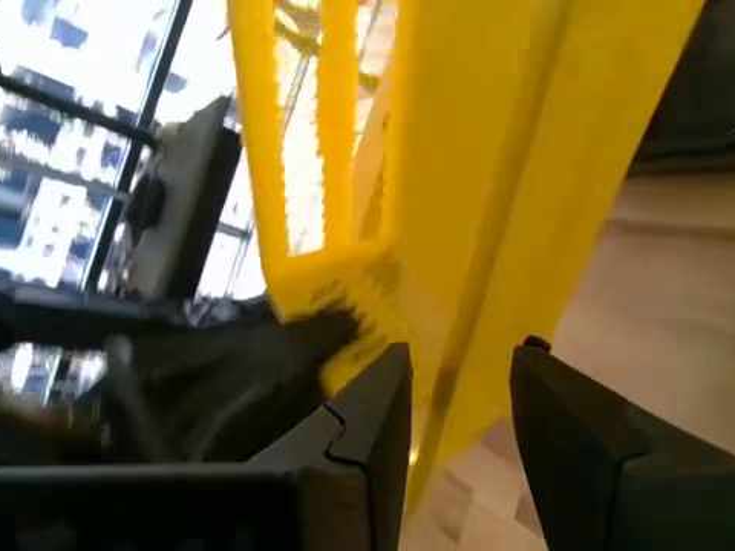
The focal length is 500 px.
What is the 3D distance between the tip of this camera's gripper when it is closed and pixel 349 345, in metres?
0.091

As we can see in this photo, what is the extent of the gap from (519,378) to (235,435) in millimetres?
108

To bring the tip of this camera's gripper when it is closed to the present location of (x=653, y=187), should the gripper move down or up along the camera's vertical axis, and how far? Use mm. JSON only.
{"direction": "up", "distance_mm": 76}

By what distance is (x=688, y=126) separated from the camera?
0.819 ft

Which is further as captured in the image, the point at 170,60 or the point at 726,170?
the point at 170,60

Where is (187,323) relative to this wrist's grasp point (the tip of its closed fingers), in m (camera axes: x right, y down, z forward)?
(-0.081, -0.003, 0.065)

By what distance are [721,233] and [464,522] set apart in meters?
0.261

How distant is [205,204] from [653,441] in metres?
0.824

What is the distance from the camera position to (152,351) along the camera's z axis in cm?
16.1

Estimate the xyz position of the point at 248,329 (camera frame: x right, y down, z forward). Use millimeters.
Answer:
(-42, 19, 181)

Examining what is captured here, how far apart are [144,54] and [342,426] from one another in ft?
11.836

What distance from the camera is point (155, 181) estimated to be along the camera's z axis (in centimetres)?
93.6

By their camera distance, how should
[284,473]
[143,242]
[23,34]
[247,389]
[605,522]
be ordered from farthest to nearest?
[23,34] > [143,242] > [247,389] > [605,522] > [284,473]

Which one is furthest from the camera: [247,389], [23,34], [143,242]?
[23,34]

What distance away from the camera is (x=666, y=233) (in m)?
0.287

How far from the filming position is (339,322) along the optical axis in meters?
0.193

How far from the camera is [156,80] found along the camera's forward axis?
10.464 feet

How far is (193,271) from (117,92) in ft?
9.425

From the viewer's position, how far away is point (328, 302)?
0.630 ft

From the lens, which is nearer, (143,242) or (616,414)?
(616,414)

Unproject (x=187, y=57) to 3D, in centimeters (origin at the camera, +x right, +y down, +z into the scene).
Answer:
(-110.9, -135.6, 318.8)

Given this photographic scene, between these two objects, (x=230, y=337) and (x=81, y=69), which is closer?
(x=230, y=337)

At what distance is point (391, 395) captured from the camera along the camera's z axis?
7.7cm

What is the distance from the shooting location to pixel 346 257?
19.0cm

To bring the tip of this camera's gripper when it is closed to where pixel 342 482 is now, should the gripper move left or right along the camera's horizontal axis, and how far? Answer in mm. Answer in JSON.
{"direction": "left", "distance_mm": 23}

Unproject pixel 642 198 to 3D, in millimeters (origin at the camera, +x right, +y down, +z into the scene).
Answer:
(179, -50, 307)

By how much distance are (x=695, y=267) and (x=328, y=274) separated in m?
0.218
